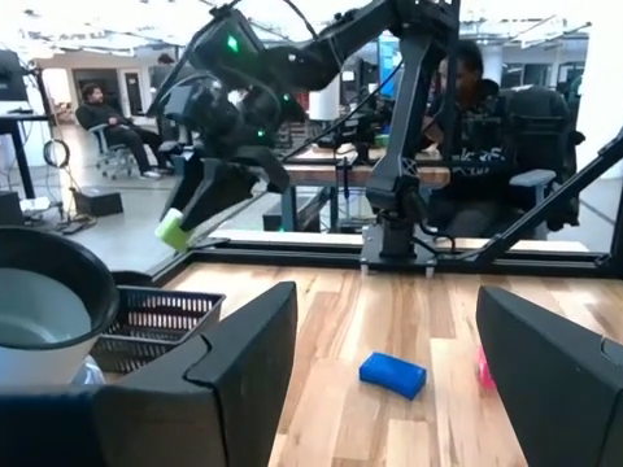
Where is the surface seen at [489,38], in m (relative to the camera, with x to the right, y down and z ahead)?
(1.674, -1.833, 3.781)

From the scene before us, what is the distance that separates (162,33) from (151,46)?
0.596 ft

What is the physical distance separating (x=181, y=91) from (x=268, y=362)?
41.7cm

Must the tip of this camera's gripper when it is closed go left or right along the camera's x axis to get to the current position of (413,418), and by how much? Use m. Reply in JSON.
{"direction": "right", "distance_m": 0.073}

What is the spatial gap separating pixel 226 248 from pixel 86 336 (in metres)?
0.515

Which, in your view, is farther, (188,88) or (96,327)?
(188,88)

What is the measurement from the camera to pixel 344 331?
526 millimetres

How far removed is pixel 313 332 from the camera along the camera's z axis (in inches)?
20.75

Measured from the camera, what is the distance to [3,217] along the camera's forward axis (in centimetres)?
310.3

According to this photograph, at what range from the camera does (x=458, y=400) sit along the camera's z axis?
39.4 cm

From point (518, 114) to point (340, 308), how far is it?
134.8cm

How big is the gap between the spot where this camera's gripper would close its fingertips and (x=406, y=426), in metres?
0.309

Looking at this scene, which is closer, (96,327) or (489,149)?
(96,327)

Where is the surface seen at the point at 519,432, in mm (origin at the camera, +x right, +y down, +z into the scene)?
(43, 42, 83)

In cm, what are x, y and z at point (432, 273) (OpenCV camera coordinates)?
(20.1, 6.5, 67.7)

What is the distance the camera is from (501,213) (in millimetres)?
1728

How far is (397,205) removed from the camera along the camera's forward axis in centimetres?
65.5

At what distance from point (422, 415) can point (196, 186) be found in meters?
0.333

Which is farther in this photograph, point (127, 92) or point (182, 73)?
point (127, 92)

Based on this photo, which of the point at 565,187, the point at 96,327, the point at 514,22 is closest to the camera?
the point at 96,327

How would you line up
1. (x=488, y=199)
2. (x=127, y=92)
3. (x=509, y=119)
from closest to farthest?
1. (x=509, y=119)
2. (x=488, y=199)
3. (x=127, y=92)

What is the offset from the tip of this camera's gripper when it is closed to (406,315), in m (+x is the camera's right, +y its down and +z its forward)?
(0.107, 0.090, 0.445)

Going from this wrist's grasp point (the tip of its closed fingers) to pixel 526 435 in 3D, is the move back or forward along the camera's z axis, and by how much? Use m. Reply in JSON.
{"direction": "back", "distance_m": 0.028}

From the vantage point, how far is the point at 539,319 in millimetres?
79

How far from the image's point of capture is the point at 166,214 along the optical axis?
18.12 inches

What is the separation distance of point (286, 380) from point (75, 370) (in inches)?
11.24

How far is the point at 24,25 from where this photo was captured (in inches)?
157.93
